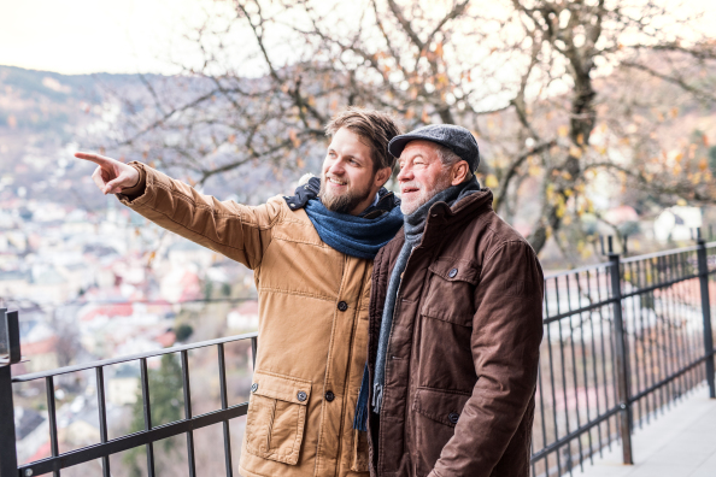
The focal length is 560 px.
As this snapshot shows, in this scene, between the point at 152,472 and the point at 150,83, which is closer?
the point at 152,472

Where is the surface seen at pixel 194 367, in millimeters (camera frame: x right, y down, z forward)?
(-5443, 4318, 18581)

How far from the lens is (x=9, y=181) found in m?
11.7

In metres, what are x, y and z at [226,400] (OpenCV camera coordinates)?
(-0.53, 0.65, 2.25)

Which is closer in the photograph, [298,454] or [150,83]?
[298,454]

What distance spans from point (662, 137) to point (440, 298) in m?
9.95

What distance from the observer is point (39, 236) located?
13374mm

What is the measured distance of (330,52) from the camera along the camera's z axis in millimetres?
6214

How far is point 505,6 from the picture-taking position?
6.20 meters

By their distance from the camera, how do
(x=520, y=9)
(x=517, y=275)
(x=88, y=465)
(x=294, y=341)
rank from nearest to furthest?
(x=517, y=275) → (x=294, y=341) → (x=520, y=9) → (x=88, y=465)

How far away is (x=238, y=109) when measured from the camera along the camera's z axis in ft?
21.0

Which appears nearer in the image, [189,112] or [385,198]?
[385,198]

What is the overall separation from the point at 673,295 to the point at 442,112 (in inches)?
123

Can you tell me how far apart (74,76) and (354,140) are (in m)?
6.75

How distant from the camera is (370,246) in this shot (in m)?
1.97

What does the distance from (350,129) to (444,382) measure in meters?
0.99

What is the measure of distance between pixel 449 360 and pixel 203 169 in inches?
222

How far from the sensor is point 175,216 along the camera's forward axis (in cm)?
181

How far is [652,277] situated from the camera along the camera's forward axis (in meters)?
4.86

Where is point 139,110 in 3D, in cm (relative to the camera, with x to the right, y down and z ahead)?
(-260, -152, 662)

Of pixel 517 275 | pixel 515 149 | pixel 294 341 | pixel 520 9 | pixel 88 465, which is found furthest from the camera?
pixel 88 465

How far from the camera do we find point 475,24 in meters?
6.28

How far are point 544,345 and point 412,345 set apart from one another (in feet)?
42.9
